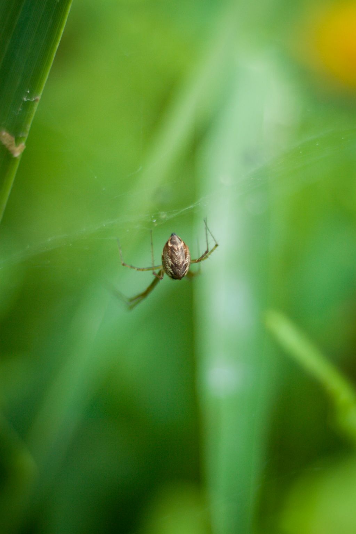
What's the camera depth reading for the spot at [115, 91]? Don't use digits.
fifty-nine millimetres
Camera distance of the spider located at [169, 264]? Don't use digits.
fifty-seven millimetres
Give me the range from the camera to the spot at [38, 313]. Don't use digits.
fifty-eight millimetres
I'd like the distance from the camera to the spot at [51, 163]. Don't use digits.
fifty-eight millimetres
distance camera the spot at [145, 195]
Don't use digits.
fifty millimetres
